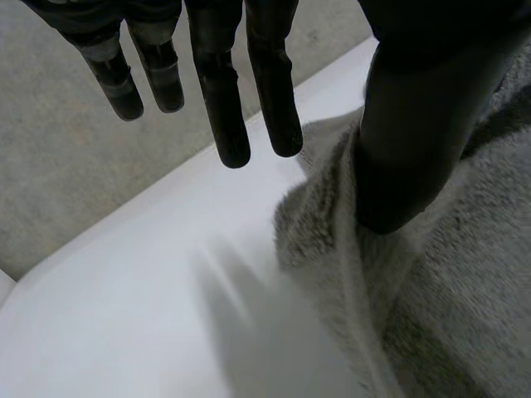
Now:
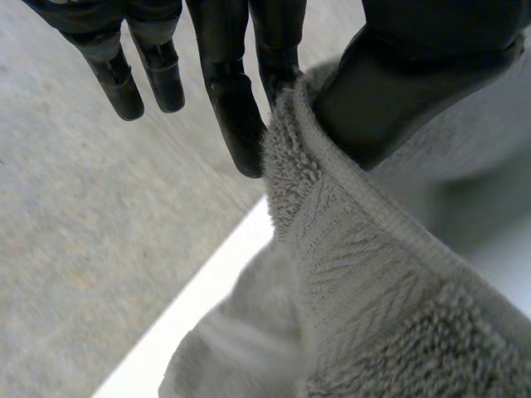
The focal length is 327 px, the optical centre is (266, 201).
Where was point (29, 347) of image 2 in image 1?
[26, 181]
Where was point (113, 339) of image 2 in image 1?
[100, 196]
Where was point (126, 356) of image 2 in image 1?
[110, 214]
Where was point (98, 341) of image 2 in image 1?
[87, 194]
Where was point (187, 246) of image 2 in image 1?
[184, 132]
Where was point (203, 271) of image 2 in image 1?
[194, 159]
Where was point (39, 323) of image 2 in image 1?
[37, 164]
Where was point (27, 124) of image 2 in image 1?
out of view
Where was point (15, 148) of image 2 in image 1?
out of view
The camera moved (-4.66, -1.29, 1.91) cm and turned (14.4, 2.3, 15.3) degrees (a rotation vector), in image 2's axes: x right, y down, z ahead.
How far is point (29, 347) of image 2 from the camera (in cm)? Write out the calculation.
Match in image 1: (26, 181)
Lens distortion: small
Without the rotation = (26, 181) rotated by (-14.4, -2.3, -15.3) degrees = (9, 335)
Shift in x = 9 − 29 = -20 px
Pixels from centre = 9 − 266 = -257 px
Depth = (focal length × move right − pixels from centre × move ahead) / shift = (327 × (-4.66) − (-257) × 1.91) / (-20) = (-1523.82 − (-490.87)) / (-20) = -1032.95 / (-20) = 51.6 cm
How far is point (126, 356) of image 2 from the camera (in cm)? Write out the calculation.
Match in image 1: (110, 214)
Lens distortion: small
Without the rotation = (110, 214) rotated by (-14.4, -2.3, -15.3) degrees = (105, 346)
Shift in x = 105 − 126 = -21 px
Pixels from centre = 105 − 266 = -161 px
Depth = (focal length × move right − pixels from centre × move ahead) / shift = (327 × (-4.66) − (-161) × 1.91) / (-21) = (-1523.82 − (-307.51)) / (-21) = -1216.31 / (-21) = 57.9 cm
